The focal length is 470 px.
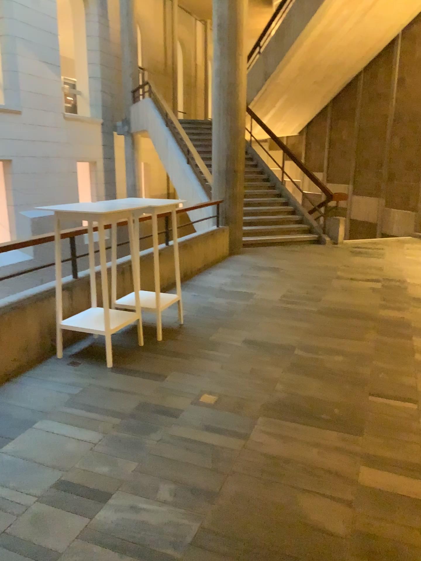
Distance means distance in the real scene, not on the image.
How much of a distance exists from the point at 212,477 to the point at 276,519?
382 mm

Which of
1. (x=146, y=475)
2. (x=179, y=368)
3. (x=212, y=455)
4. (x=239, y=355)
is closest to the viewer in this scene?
(x=146, y=475)

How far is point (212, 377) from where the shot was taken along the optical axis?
3.37 m

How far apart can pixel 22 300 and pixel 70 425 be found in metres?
1.16

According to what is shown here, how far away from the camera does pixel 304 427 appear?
2.72 metres

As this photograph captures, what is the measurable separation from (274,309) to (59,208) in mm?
2533

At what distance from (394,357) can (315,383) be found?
871 millimetres

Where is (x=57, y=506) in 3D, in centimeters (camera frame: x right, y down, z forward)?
(-68, 104, 209)

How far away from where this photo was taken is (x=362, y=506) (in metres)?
2.09

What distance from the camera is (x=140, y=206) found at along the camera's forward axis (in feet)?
11.5

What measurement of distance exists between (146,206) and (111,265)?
665mm

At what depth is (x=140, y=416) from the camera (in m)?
2.84

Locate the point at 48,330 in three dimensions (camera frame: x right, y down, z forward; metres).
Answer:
(-1.29, 0.45, 3.73)

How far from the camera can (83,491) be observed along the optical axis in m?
2.18

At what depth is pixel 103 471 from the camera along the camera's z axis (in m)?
2.32

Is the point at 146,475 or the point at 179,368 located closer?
the point at 146,475

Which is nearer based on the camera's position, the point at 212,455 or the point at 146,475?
the point at 146,475

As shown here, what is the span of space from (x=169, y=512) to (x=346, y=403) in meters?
1.45

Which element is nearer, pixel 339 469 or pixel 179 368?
pixel 339 469

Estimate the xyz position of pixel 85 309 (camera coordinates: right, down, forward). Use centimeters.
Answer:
(-110, 31, 412)

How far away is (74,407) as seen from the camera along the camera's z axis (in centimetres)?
293

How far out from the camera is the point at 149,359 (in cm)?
364

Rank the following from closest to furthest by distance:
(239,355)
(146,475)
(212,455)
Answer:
(146,475), (212,455), (239,355)
